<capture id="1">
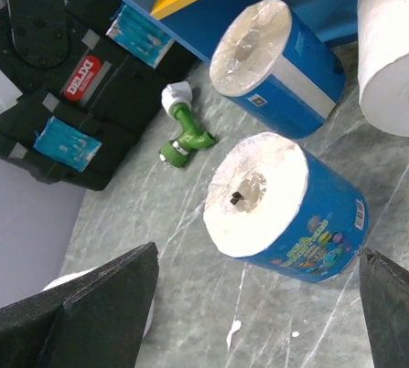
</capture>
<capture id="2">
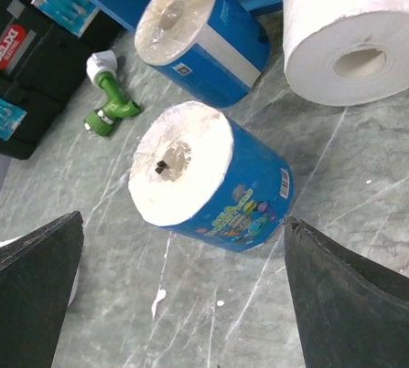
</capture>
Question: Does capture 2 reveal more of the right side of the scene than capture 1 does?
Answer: Yes.

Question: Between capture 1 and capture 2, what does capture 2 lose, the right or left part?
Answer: Left.

